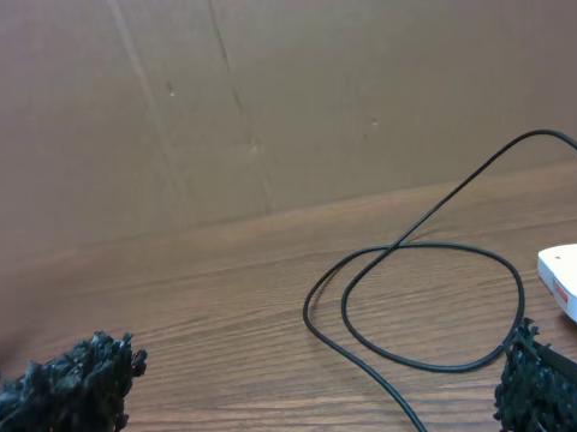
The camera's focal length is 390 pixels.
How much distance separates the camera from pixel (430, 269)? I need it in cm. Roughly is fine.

Approximately 41 cm.

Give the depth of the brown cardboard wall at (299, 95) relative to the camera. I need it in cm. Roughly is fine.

It's roughly 58 cm from the lens.

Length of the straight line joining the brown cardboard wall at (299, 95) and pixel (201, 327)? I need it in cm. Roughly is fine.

It's about 35 cm.

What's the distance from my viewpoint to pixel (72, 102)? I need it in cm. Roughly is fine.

The camera is 64 cm from pixel (72, 102).

